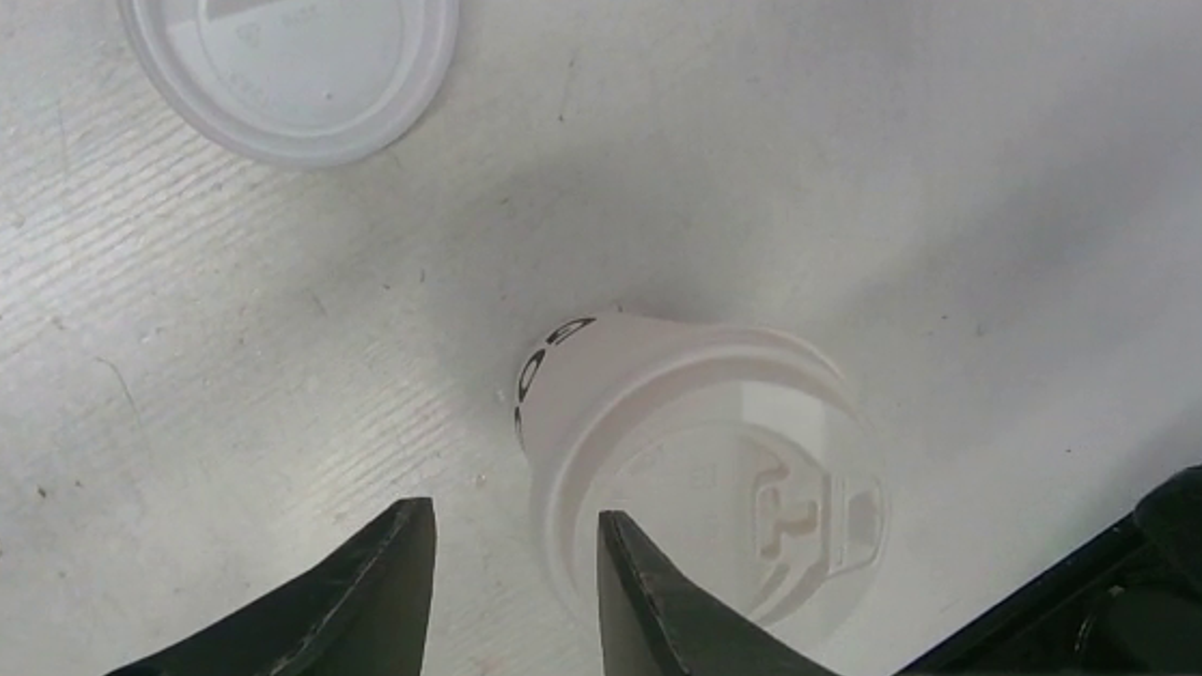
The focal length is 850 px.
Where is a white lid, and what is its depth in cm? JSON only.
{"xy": [294, 22], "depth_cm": 24.7}
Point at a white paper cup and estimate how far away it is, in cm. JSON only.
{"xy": [724, 435], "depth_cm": 19.2}
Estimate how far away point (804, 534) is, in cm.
20.0
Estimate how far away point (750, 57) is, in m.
0.295
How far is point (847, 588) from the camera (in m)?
0.206
